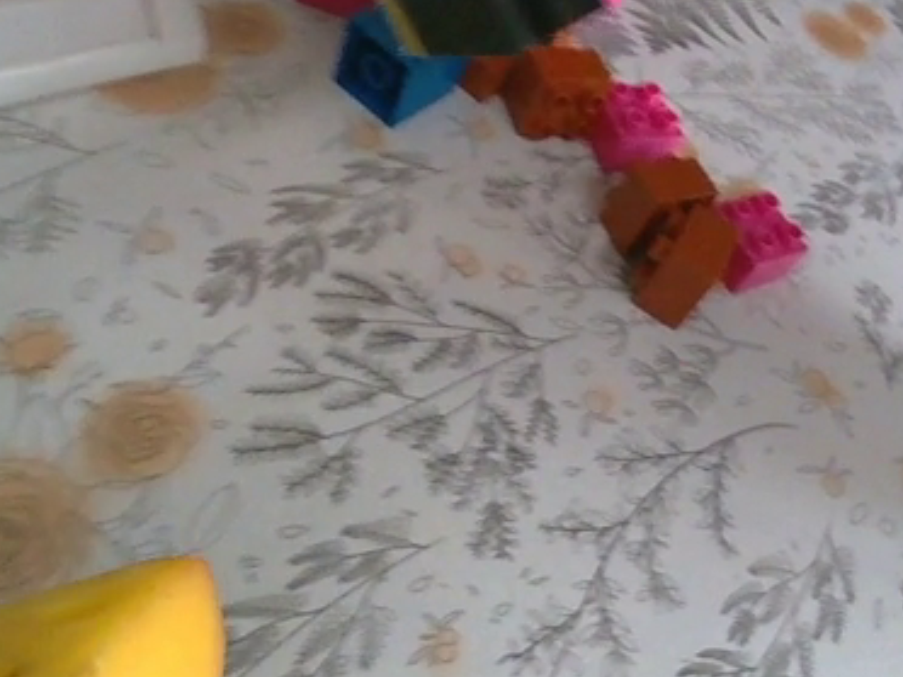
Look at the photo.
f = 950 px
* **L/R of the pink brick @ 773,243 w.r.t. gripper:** right
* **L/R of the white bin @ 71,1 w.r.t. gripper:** left
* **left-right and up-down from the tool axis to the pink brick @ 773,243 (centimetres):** right: 8.1, down: 8.3
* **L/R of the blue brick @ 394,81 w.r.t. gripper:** left
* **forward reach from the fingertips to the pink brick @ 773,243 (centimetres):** 25.7
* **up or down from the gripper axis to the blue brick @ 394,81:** down
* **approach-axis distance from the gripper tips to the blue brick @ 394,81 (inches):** 10.7
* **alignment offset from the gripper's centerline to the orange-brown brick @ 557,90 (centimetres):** left: 0.1, down: 3.2
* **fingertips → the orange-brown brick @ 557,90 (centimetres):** 28.7
